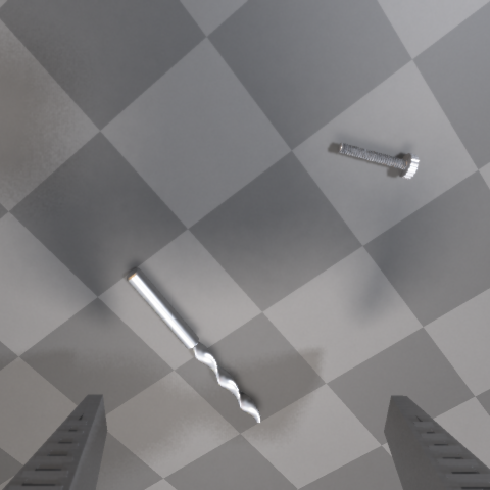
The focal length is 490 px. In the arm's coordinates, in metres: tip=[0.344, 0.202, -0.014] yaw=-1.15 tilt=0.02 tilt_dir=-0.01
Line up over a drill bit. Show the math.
Drill bit: at (189, 338)
Going straight down, the gripper lands at: (238, 344)
Error right in the picture: about -0.018 m
Error up in the picture: about 0.007 m
Picture right, in the arm's axes = (cos(yaw), sin(yaw)) = (cos(-1.15), sin(-1.15)) = (0.408, -0.913)
Picture up, in the arm's axes = (-sin(yaw), cos(yaw)) = (0.913, 0.408)
Move = error right * picture right + error up * picture up = -0.018 * (0.408, -0.913) + 0.007 * (0.913, 0.408) = (-0.001, 0.019) m
Target = tip + move = (0.344, 0.202) + (-0.001, 0.019) = (0.343, 0.221) m
Length of the move = sqrt((-0.001)^2 + 0.019^2) = 0.019 m
Lined up before the move (within 0.02 m)? 0.019 < 0.02, so yes
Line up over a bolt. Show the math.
Bolt: at (402, 164)
Going straight down, the gripper lands at: (238, 344)
Error right in the picture: about 0.045 m
Error up in the picture: about 0.065 m
Picture right, in the arm's axes = (cos(yaw), sin(yaw)) = (cos(-1.15), sin(-1.15)) = (0.408, -0.913)
Picture up, in the arm's axes = (-sin(yaw), cos(yaw)) = (0.913, 0.408)
Move = error right * picture right + error up * picture up = 0.045 * (0.408, -0.913) + 0.065 * (0.913, 0.408) = (0.078, -0.015) m
Target = tip + move = (0.344, 0.202) + (0.078, -0.015) = (0.422, 0.187) m
Length of the move = sqrt(0.078^2 + (-0.015)^2) = 0.079 m
Lined up before the move (within 0.02 m)? 0.079 >= 0.02, so no
